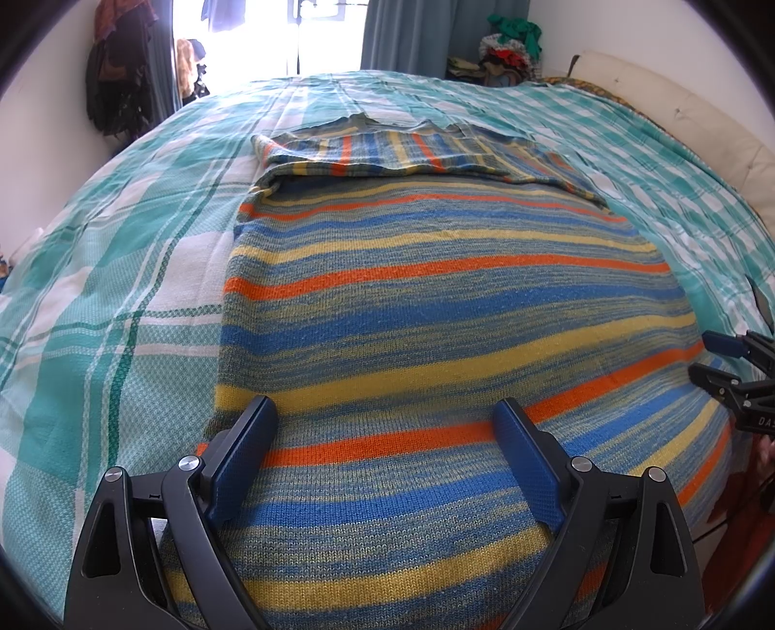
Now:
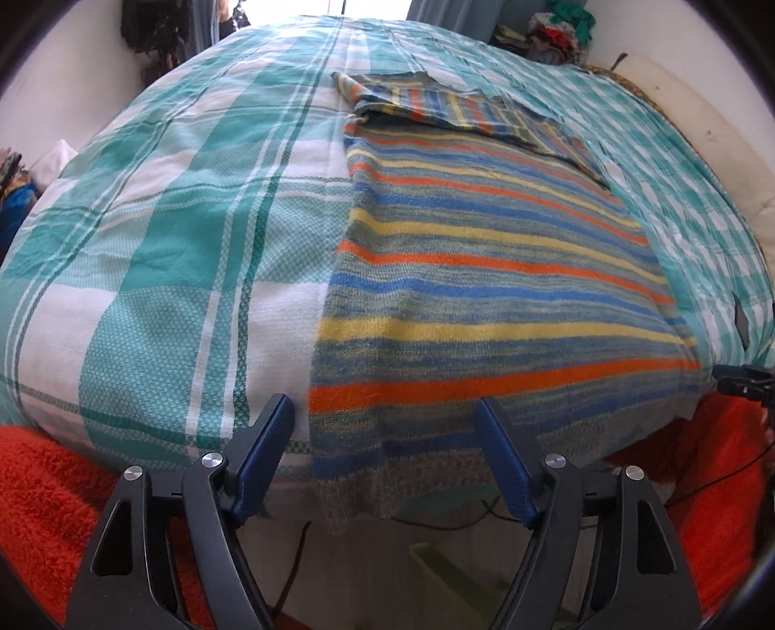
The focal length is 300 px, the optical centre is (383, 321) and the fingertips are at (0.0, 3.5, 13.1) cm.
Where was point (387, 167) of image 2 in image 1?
[281, 264]
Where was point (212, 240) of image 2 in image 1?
[75, 416]
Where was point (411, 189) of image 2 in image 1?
[308, 304]
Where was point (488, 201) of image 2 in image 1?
[438, 294]
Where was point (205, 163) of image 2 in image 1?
[97, 283]
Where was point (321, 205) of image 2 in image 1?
[182, 368]
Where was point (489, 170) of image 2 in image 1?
[443, 228]
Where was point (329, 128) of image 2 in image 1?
[228, 211]
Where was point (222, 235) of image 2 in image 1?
[82, 412]
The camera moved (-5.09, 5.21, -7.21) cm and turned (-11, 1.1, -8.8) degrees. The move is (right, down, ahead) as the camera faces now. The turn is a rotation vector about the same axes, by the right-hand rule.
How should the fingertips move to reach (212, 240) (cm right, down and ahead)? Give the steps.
Same point in image 1: (75, 416)
Lens distortion: too large to triangulate
Depth by eye: about 14.9 cm
Right of the camera: about -9.9 cm
Down from the camera: about -4.7 cm
From the fingertips = (right, down, depth) - fingertips = (-9.9, -4.7, 14.9) - (0.0, 3.5, 13.1) = (-9.9, -8.2, 1.8) cm
Between the fingers? no
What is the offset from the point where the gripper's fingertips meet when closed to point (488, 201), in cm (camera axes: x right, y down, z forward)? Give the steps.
Same point in image 1: (438, 294)
Lens distortion: too large to triangulate
Depth by eye: about 19.9 cm
Right of the camera: about 7.7 cm
Down from the camera: about -8.8 cm
From the fingertips = (right, down, depth) - fingertips = (7.7, -8.8, 19.9) - (0.0, 3.5, 13.1) = (7.7, -12.3, 6.8) cm
Between the fingers? no
